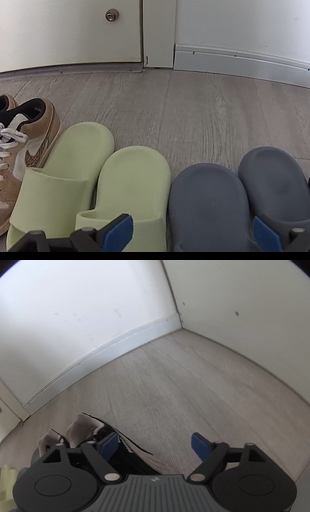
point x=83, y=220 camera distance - 8 inches.
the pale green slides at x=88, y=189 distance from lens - 12 inches.
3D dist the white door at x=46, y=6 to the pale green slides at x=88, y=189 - 18 inches.
